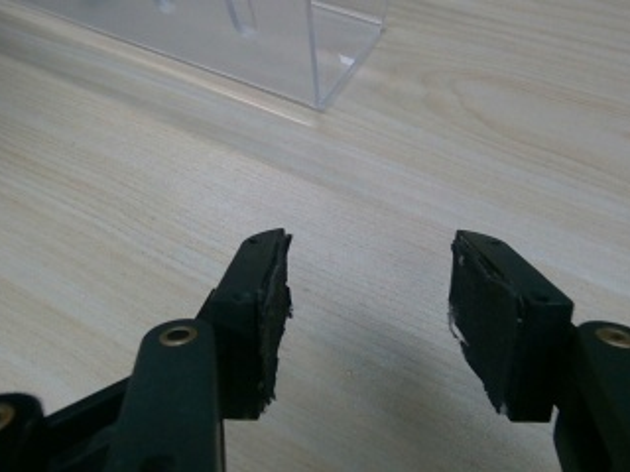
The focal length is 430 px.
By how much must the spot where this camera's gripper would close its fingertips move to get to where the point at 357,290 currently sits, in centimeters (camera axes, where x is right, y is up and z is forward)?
(0.1, -1.1, 2.8)

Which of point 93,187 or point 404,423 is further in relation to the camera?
point 93,187

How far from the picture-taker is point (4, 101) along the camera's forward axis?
195 millimetres

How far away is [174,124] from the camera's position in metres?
0.181

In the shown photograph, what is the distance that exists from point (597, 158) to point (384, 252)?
0.092m

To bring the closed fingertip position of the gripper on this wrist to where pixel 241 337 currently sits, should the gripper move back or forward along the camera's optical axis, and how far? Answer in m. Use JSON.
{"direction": "back", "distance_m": 0.040}

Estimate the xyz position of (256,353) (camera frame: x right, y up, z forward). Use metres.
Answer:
(-0.010, -0.020, 0.073)

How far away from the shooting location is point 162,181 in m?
0.167

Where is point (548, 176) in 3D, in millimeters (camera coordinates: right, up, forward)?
(87, 22, 156)

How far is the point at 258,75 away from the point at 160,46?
0.054m

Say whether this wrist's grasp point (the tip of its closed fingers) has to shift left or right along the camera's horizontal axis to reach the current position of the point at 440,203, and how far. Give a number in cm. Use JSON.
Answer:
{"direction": "right", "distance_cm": 3.2}

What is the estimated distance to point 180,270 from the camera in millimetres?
147

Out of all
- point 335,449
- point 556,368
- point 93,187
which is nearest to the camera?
point 556,368

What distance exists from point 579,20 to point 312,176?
15.5cm

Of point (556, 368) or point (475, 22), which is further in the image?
point (475, 22)

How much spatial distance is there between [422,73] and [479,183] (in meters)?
0.062

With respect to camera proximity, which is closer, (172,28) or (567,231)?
(567,231)

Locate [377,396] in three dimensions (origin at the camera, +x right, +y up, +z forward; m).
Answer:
(0.018, -0.047, 0.123)

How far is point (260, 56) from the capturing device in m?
0.197

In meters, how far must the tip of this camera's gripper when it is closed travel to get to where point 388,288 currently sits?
0.031

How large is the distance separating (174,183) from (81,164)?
0.041m

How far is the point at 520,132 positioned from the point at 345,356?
0.113m

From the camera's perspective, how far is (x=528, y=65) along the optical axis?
0.609 ft

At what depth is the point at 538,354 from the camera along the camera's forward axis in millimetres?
67

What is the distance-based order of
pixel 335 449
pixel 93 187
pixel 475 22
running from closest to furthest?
pixel 335 449 → pixel 93 187 → pixel 475 22

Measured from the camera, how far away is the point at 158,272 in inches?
5.82

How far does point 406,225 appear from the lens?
0.150 metres
